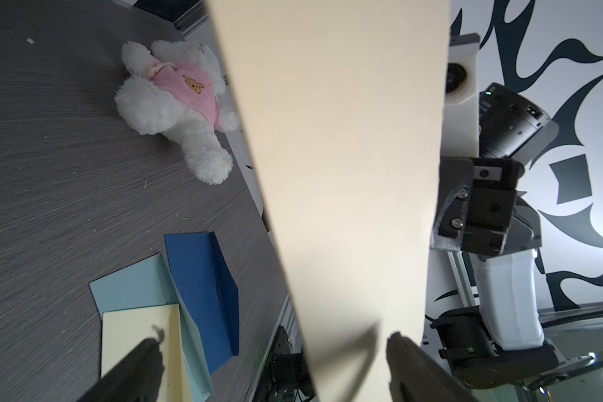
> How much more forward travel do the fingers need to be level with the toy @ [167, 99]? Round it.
Still 35 centimeters.
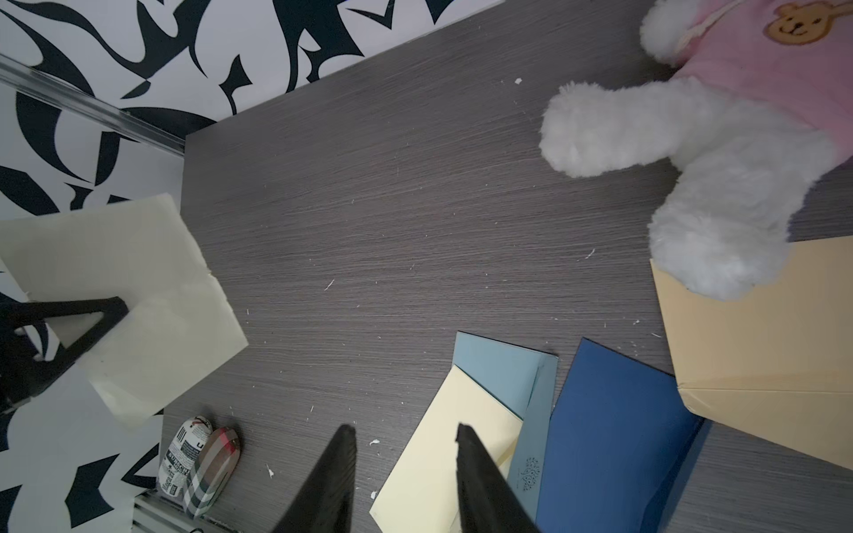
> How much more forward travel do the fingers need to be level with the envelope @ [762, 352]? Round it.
Still 12 centimeters.
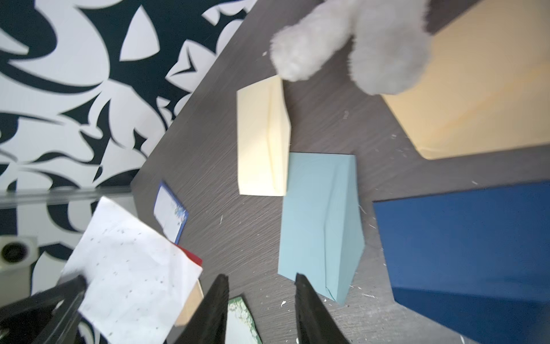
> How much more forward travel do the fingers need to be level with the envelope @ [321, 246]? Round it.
Still 18 centimeters.
